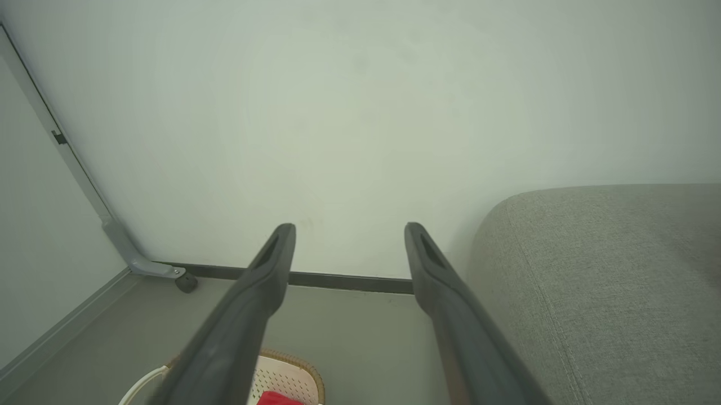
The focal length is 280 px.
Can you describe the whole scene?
Two dark gripper fingers point toward a plain pale wall with a dark strip along its base. A grey fabric-covered piece of furniture is on the right, and a metal stand with a caster wheel is on the left. At the bottom, a light-coloured basket with something red in it is partly in view on the grey floor.
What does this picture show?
It shows a gripper's two dark fingers in front of a pale wall, with a grey padded piece of furniture on one side and part of a basket below.
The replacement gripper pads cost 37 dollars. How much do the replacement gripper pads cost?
They cost 37 dollars.
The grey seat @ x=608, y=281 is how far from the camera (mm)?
250
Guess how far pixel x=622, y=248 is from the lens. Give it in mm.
276
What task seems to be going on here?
The gripper seems to be hovering near a basket on the floor, though it isn't clear what it will do next.
